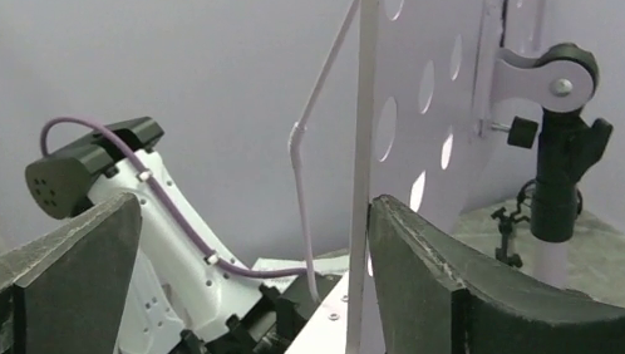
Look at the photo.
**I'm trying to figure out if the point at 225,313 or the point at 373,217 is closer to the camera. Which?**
The point at 373,217 is the nearer one.

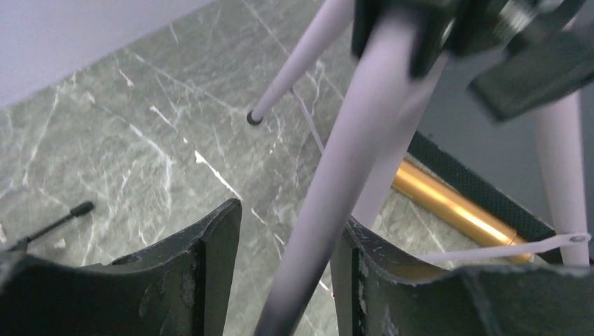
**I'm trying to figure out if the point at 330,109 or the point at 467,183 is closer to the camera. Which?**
The point at 467,183 is the nearer one.

